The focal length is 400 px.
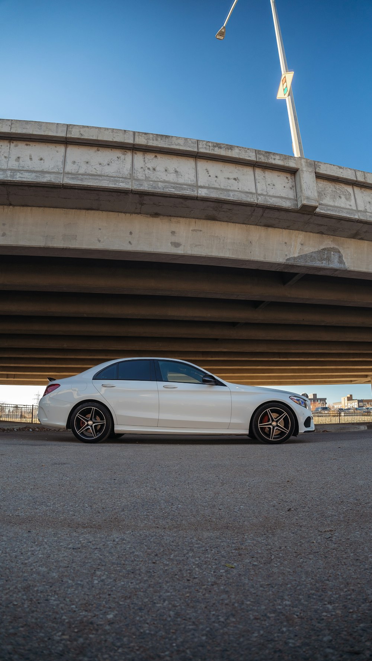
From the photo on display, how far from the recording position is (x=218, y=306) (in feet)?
43.2

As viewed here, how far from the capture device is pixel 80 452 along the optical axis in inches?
209

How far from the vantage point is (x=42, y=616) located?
141 cm

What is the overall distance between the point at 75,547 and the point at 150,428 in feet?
15.7

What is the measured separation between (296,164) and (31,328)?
1057 centimetres

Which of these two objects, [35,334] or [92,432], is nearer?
[92,432]

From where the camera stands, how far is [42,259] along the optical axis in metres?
10.6

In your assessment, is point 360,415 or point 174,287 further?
point 360,415

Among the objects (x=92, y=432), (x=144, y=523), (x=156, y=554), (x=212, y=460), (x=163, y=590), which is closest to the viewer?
(x=163, y=590)

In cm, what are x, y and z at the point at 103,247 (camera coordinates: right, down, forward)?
(-188, -188, 905)

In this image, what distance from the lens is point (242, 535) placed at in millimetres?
2250

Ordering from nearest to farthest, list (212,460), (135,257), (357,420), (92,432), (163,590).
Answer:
(163,590)
(212,460)
(92,432)
(135,257)
(357,420)

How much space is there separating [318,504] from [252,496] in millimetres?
484

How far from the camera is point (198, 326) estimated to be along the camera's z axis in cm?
1540

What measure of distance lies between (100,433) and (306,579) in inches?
220

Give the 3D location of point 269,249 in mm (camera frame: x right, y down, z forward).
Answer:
(2062, -2006, 9891)

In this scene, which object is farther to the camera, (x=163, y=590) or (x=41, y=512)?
(x=41, y=512)

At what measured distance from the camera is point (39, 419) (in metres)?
7.04

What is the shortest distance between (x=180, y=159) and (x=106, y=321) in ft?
24.7

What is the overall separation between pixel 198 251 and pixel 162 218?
45.3 inches

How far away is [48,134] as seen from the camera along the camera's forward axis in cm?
845

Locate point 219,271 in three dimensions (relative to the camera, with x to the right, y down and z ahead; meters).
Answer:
(0.95, -1.67, 11.25)

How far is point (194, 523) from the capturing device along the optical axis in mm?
2434
